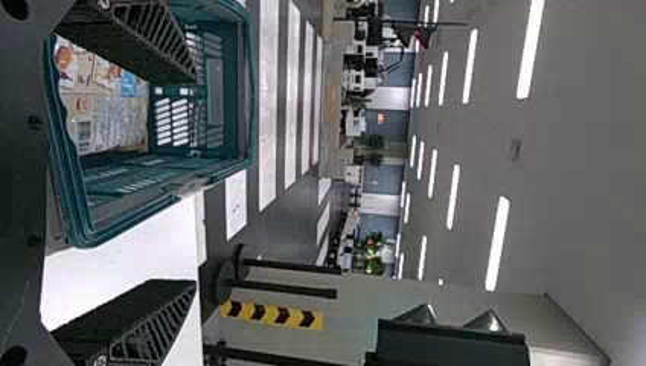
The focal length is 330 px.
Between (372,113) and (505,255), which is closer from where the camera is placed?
(505,255)

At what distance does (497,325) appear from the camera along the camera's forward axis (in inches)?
69.24

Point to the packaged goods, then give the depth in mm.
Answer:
(111, 118), 354 mm

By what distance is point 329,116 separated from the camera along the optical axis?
6952 mm

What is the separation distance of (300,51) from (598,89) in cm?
323.1

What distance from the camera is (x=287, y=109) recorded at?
400.1 cm

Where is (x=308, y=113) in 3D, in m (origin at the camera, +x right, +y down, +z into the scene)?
(-0.231, -1.073, 5.229)

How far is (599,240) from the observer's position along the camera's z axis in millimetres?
2306

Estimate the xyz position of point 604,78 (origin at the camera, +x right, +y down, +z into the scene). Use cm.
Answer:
(205.4, -75.4, 239.4)

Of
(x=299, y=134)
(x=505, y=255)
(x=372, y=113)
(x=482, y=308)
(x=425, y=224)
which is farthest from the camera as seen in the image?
(x=372, y=113)

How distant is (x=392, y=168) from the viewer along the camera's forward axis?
36.741ft

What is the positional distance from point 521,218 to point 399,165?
7.741m

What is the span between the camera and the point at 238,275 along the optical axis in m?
2.797

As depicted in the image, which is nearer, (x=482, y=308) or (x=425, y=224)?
(x=482, y=308)

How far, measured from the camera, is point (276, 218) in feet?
12.746

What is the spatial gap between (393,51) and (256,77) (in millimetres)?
9395

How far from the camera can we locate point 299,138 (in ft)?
15.505

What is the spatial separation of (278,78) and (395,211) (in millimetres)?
8449
